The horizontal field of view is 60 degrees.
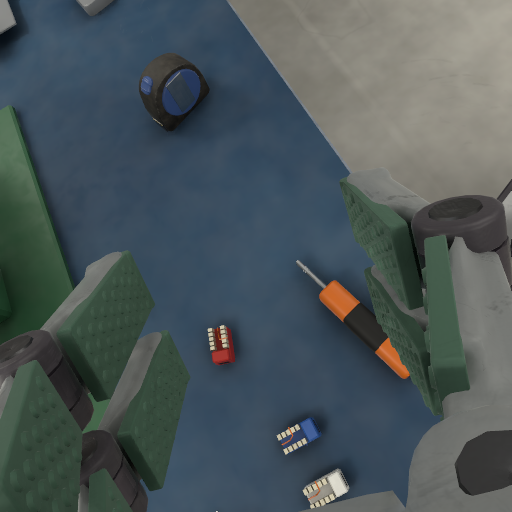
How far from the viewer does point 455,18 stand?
1.50 metres

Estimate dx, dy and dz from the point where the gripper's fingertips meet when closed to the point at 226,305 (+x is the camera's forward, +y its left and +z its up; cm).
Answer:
(31.4, 3.0, -3.4)

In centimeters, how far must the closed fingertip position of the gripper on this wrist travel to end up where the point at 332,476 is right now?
28.2

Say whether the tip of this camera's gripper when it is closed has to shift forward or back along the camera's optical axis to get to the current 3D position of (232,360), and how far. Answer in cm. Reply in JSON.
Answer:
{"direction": "forward", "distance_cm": 28.6}

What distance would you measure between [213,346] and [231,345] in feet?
0.06

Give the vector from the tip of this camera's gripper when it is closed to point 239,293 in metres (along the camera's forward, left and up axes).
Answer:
(0.315, 0.017, -0.022)

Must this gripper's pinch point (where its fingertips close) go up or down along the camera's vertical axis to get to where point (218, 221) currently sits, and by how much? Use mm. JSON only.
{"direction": "up", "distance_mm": 52}

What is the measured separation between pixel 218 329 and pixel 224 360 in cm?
3.1

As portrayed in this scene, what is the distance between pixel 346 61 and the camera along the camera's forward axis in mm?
1544

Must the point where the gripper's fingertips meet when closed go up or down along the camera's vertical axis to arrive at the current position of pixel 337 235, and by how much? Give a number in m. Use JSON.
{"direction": "up", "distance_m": 0.035}

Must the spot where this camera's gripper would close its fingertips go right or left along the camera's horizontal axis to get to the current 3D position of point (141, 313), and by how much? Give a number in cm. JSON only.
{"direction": "left", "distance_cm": 3.5}

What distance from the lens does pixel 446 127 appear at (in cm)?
137.6

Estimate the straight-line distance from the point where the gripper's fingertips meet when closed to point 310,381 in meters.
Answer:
0.29

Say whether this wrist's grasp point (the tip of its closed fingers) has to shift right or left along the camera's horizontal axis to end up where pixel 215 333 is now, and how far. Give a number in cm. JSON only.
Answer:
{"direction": "left", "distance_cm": 3.9}

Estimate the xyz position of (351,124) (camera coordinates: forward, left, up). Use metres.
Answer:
(1.459, -0.313, 0.431)

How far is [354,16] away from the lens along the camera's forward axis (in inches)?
62.94

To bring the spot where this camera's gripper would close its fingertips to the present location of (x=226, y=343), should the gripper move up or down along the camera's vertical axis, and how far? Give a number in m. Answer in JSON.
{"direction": "down", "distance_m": 0.065}

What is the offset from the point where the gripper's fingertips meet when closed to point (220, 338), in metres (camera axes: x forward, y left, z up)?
(0.290, 0.034, -0.062)

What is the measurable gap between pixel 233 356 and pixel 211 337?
0.03 metres

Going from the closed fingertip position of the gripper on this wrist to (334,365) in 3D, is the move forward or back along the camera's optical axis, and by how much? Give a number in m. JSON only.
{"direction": "forward", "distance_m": 0.271}
